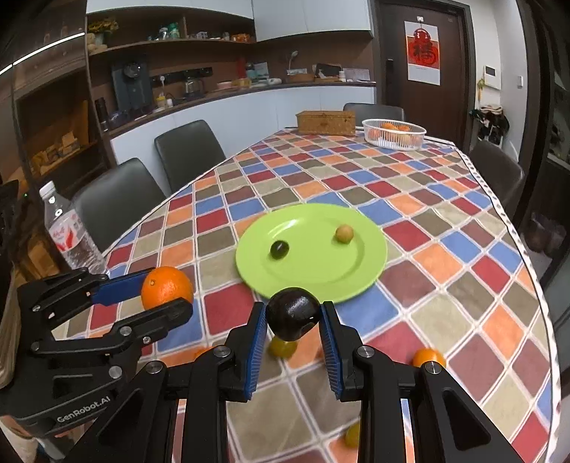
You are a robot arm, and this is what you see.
[request] Need the farther of the spot at (232,77) and the spot at (424,189) from the camera. Tell me briefly.
[reply] The spot at (232,77).
[request] Need the farther of the spot at (412,103) and the spot at (309,402) from the camera. Tell me briefly.
[reply] The spot at (412,103).
[request] Need the farther of the spot at (209,79) and the spot at (328,205) from the camera. Tell me briefly.
[reply] The spot at (209,79).
[request] How far does the spot at (226,53) lie from the point of view of this shot? Tell me briefly.
[reply] About 5 feet.
[request] Find the distance between the spot at (328,205) and the spot at (424,189). Tell me briefly.
[reply] Looks like 1 foot.
